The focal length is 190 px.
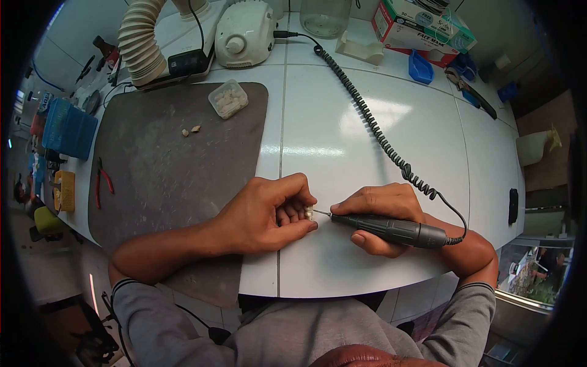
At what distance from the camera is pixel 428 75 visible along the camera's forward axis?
0.986 ft

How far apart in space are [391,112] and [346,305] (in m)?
0.390

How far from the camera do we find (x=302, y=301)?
0.374 metres

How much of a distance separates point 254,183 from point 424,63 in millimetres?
447

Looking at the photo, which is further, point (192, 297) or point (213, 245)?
point (192, 297)

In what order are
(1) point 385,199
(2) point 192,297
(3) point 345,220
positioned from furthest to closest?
(2) point 192,297 > (3) point 345,220 > (1) point 385,199

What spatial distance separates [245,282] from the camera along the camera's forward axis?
25.6cm

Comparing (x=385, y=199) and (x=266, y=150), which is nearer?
(x=385, y=199)

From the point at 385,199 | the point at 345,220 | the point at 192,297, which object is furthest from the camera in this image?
the point at 192,297

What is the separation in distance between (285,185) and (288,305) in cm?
31.7

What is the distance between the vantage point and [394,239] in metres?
0.180

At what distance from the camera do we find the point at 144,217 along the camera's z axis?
0.261m

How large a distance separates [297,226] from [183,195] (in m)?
0.192

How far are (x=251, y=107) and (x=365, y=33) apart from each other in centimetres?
32.0

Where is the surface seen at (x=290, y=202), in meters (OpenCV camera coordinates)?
(-0.006, 0.034, 0.250)

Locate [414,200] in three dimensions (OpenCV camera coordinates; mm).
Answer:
(133, 25, 180)

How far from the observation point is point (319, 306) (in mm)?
332

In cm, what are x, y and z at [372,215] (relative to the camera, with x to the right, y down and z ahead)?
(8.8, 4.4, 20.0)

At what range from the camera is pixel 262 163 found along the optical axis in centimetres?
27.6

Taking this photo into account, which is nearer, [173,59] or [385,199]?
[385,199]

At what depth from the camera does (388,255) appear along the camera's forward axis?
188mm

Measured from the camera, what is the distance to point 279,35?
27.6 centimetres

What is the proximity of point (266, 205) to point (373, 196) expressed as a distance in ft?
0.381
